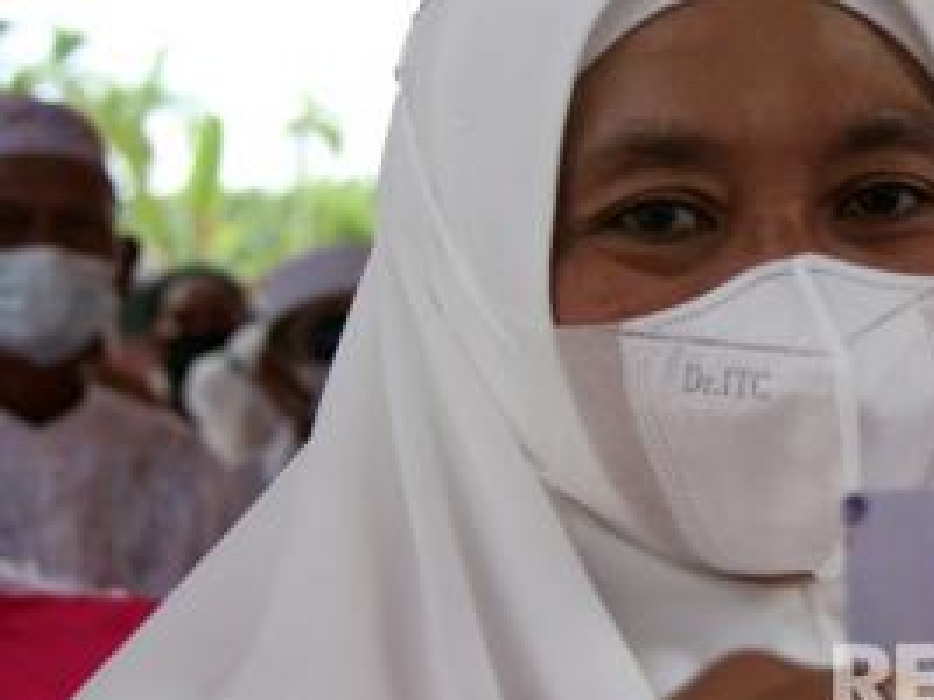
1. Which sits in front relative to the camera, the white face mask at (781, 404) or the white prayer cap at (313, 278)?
the white face mask
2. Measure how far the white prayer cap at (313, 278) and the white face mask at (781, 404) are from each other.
about 2.328 metres
